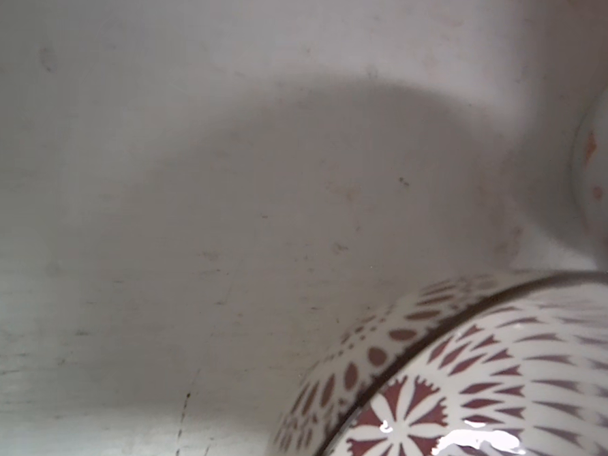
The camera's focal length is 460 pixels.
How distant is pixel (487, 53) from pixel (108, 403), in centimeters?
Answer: 13.4
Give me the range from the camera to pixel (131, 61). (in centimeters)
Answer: 10.1
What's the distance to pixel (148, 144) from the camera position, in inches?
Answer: 4.1
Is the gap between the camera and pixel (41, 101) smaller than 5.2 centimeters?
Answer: Nope
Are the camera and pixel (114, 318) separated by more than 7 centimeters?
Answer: Yep
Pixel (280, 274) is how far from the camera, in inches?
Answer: 4.8
